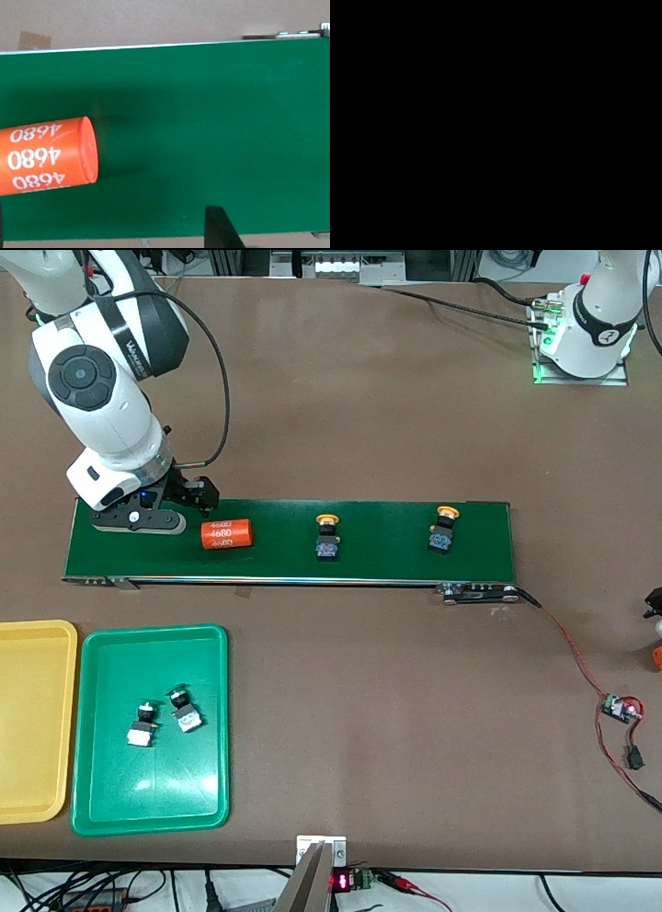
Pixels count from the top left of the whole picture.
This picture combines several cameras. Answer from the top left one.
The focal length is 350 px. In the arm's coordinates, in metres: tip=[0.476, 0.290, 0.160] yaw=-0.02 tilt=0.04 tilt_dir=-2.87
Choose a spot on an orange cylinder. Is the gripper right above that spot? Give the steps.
Orange cylinder: pixel (33, 158)
Spot straight below the gripper: (118, 152)
Error right in the picture: about -0.044 m
Error up in the picture: about 0.016 m
Picture right, in the arm's axes = (cos(yaw), sin(yaw)) = (cos(-0.02), sin(-0.02)) = (1.000, -0.020)
Picture up, in the arm's axes = (-sin(yaw), cos(yaw)) = (0.020, 1.000)
Move = error right * picture right + error up * picture up = -0.044 * (1.000, -0.020) + 0.016 * (0.020, 1.000) = (-0.044, 0.017) m
Goal = tip + move = (0.476, 0.290) + (-0.044, 0.017) = (0.432, 0.307) m
Distance to move = sqrt((-0.044)^2 + 0.017^2) = 0.047 m
Lined up (within 0.02 m)? 0.047 >= 0.02, so no
